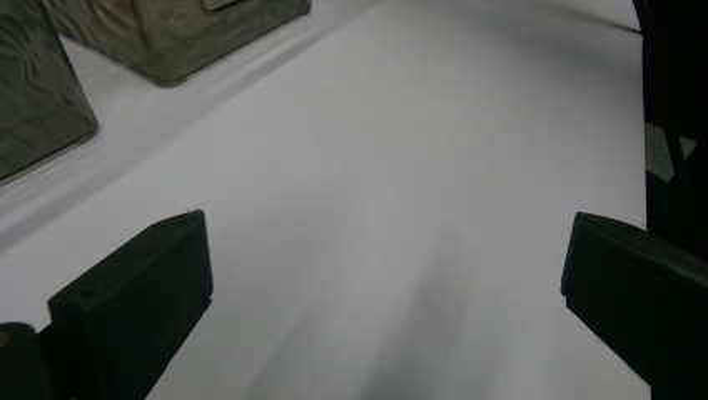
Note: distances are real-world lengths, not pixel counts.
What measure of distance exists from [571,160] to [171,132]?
232 millimetres

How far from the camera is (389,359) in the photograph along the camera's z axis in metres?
0.133

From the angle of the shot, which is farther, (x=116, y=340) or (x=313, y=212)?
(x=313, y=212)

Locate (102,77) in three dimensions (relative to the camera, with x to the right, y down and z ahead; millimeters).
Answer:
(-145, -71, 208)

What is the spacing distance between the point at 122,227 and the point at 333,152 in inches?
4.08

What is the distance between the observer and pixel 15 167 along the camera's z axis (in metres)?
0.154

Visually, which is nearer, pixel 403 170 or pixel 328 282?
pixel 328 282

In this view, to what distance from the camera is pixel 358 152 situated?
7.83 inches

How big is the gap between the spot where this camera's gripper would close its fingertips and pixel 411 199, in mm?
73

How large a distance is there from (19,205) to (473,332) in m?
0.194

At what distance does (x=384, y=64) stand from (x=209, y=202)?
0.163 metres

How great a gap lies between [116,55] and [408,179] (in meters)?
0.185

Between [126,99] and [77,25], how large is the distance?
6.1 centimetres

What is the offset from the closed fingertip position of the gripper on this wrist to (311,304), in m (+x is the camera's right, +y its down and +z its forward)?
(-0.026, 0.033, 0.028)

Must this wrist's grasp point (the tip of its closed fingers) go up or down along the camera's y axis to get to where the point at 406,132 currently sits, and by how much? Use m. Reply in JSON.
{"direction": "up", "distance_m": 0.048}

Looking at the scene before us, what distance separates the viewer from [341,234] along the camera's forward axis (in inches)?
6.47

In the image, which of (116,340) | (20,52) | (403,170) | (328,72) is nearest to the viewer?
(116,340)

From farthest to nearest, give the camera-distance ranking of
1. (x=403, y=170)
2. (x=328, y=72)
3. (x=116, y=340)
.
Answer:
(x=328, y=72)
(x=403, y=170)
(x=116, y=340)

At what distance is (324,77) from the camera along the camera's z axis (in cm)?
23.8

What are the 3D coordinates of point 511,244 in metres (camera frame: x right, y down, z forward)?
(0.076, 0.021, 0.175)

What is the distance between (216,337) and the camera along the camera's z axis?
0.424 ft

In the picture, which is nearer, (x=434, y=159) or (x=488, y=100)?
(x=434, y=159)

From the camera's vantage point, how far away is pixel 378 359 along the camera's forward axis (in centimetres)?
13.3

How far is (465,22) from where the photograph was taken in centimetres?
32.3

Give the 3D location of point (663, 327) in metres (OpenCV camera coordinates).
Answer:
(0.053, 0.022, 0.062)

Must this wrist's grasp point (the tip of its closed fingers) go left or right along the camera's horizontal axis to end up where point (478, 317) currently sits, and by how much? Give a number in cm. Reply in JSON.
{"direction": "right", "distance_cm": 4.2}

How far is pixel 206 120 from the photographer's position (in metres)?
0.197
